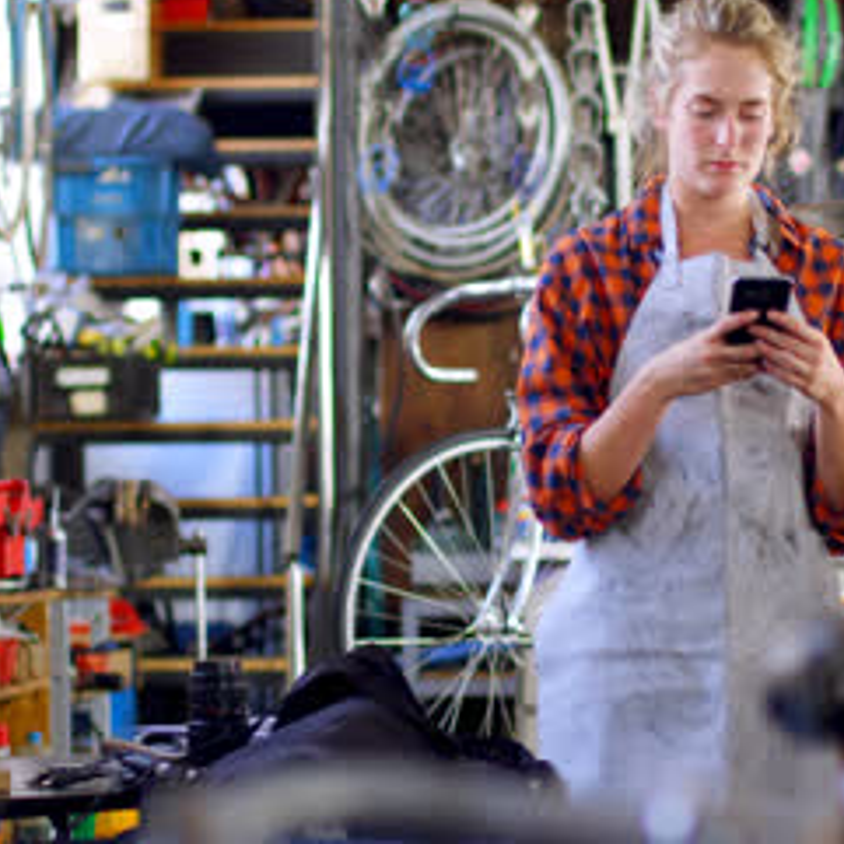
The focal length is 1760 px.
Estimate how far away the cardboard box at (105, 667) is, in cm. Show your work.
Opposite edges: (74, 669), (135, 666)
Real span ~ 19.1 cm
Span in pixels = sqrt((135 - 74)**2 + (669 - 666)**2) = 61 px
Distance = focal length * real span / span in pixels = 1760 * 19.1 / 61 = 551.1 cm
